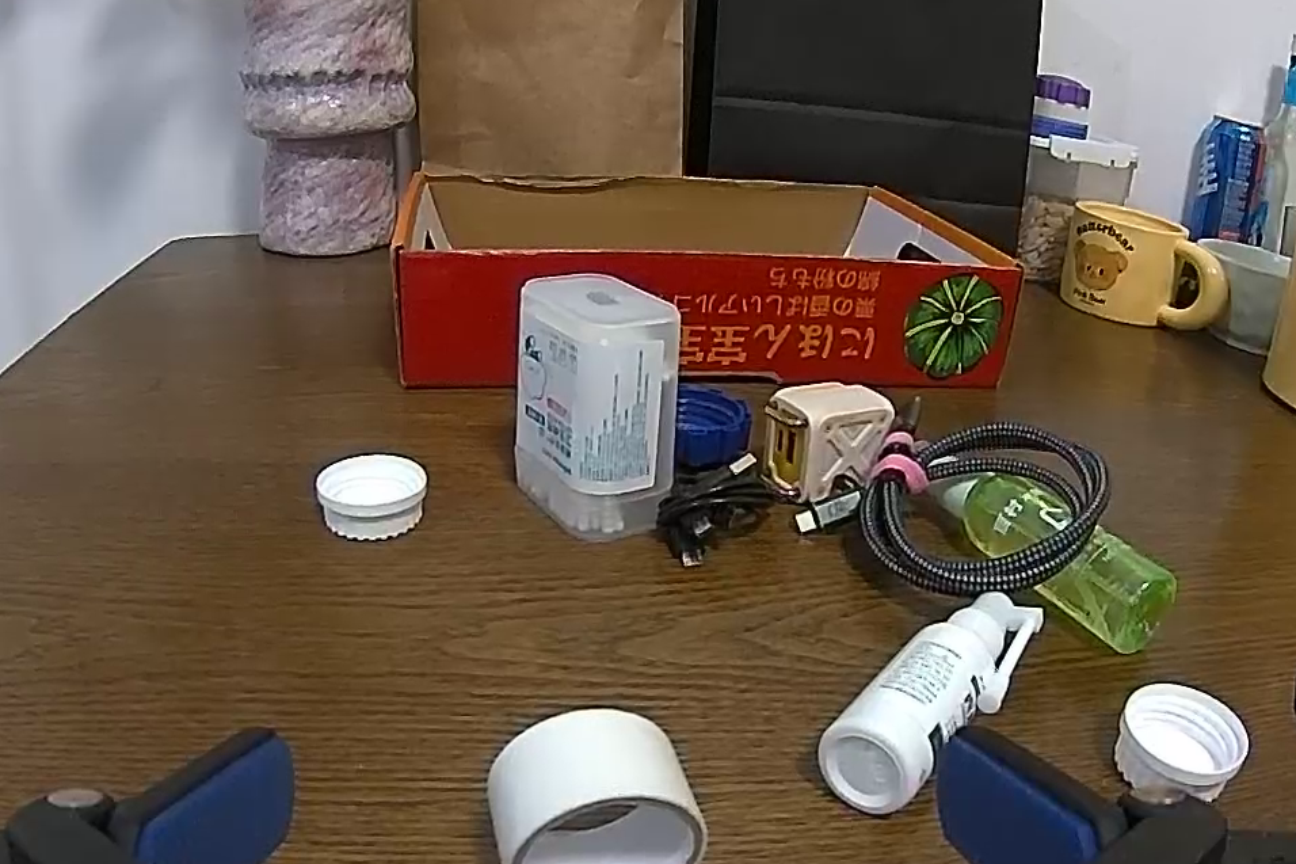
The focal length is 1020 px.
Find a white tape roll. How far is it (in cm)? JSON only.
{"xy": [605, 783], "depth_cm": 19.8}
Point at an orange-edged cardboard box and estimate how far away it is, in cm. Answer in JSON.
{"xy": [793, 281], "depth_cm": 48.9}
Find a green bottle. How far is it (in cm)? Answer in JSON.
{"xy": [1109, 587], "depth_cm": 30.7}
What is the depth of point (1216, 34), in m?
0.775
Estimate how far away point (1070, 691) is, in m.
0.295
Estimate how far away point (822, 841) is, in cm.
23.9
